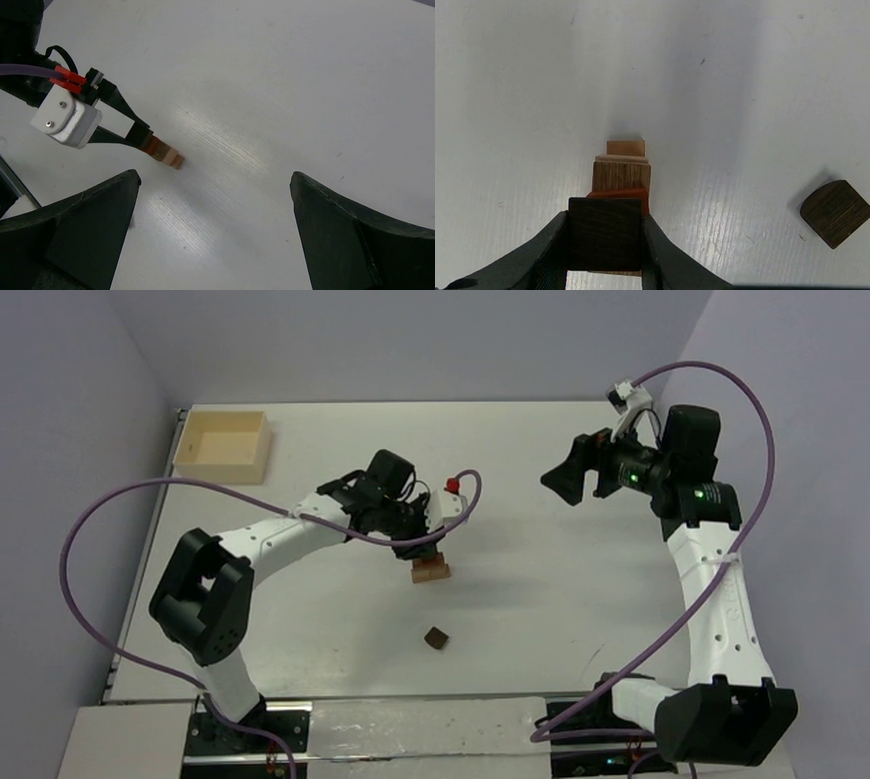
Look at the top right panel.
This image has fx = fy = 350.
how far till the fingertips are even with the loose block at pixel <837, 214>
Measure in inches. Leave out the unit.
1.6

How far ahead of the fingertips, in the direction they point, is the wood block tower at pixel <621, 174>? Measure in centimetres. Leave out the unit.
3.2

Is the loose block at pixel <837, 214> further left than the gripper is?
no

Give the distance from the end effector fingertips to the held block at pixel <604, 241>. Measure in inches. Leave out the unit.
0.5

